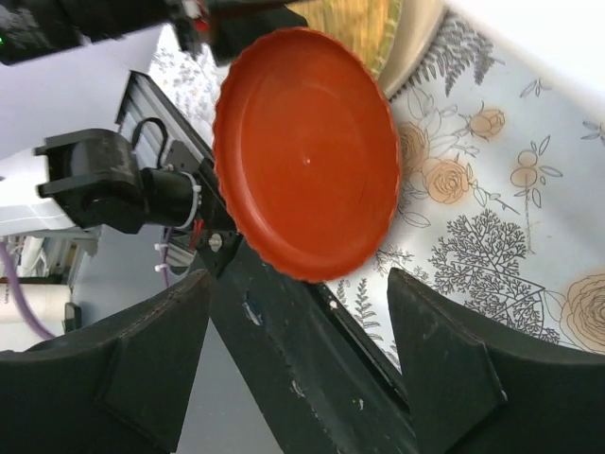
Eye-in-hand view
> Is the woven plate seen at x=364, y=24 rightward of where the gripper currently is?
Yes
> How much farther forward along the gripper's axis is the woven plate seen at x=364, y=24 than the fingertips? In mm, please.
188 mm
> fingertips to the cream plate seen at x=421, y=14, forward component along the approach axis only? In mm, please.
179 mm
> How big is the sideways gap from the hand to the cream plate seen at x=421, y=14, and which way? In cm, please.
7.7 cm right
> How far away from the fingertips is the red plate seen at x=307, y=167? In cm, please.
14.6 cm
